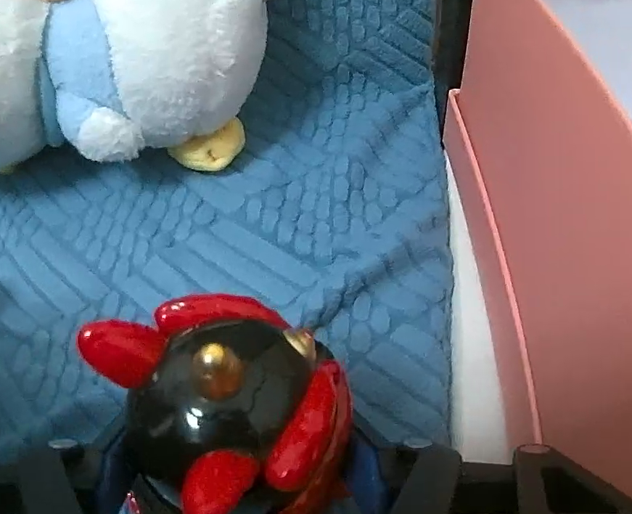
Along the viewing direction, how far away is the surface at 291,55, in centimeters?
About 29.9 cm from the camera.

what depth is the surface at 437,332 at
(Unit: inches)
The depth is 8.7 in.

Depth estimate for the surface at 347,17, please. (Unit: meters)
Maybe 0.283 m.

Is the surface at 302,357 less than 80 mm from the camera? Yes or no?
No

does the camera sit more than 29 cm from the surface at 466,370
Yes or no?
No

